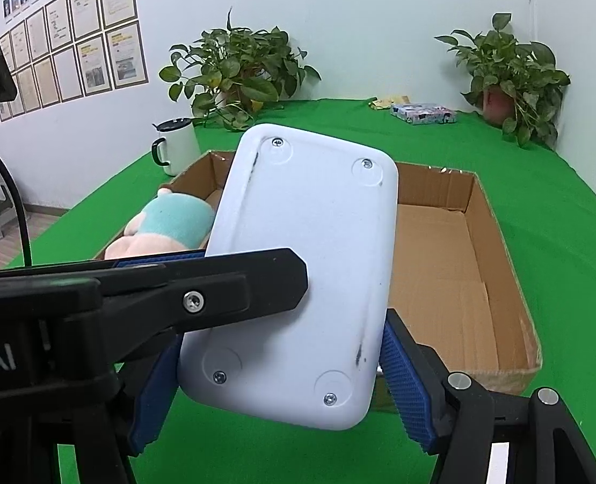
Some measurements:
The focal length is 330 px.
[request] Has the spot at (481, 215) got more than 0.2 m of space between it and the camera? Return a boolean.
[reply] true
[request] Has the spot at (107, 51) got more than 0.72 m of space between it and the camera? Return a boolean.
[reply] true
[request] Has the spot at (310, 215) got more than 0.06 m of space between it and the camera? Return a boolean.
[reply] true
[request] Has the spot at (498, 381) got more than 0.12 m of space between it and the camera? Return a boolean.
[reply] true
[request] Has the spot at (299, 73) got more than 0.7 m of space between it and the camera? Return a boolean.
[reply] true
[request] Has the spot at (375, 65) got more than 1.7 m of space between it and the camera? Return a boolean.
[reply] false
